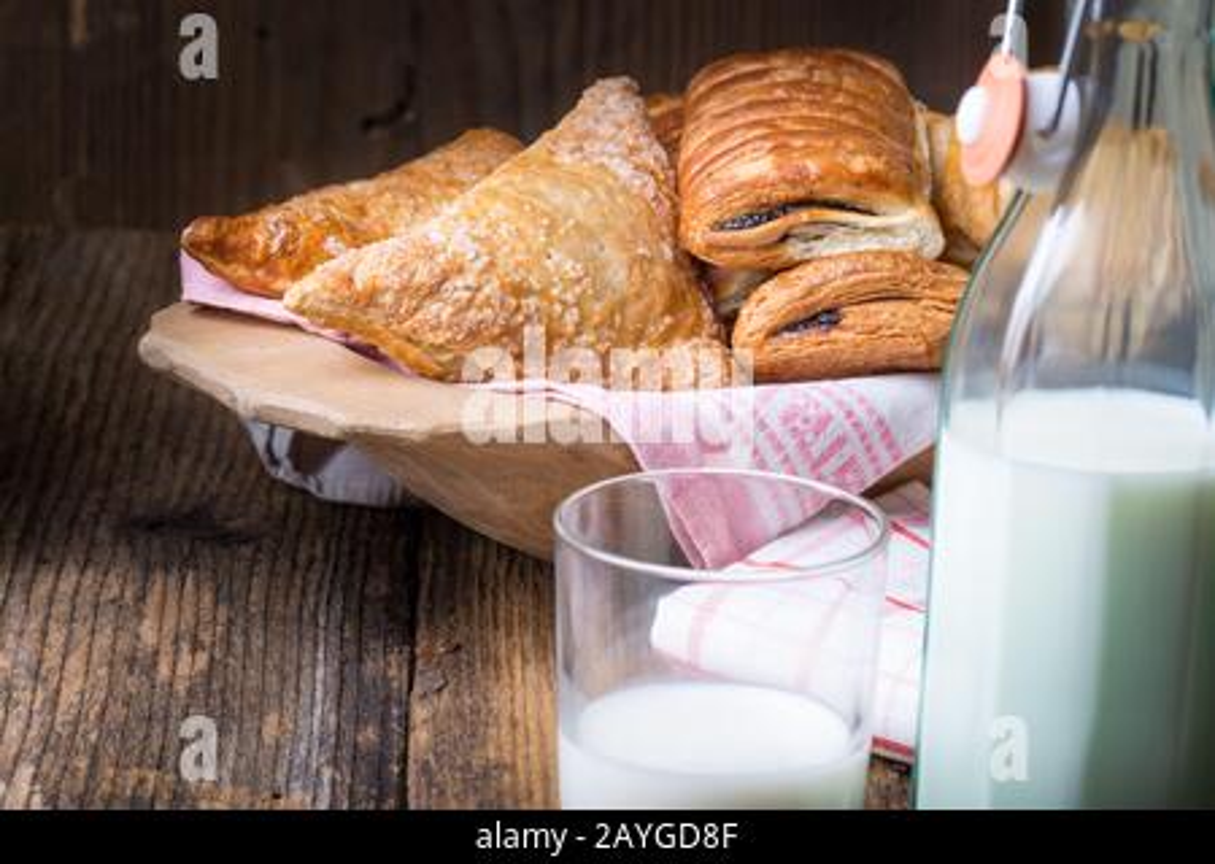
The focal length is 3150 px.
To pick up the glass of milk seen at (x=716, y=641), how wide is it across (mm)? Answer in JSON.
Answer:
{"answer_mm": 82}
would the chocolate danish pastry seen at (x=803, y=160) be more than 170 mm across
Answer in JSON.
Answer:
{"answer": false}
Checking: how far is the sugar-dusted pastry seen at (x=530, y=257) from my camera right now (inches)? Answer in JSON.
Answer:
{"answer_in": 39.1}
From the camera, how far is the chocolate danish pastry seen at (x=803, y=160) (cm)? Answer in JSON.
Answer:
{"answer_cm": 101.7}
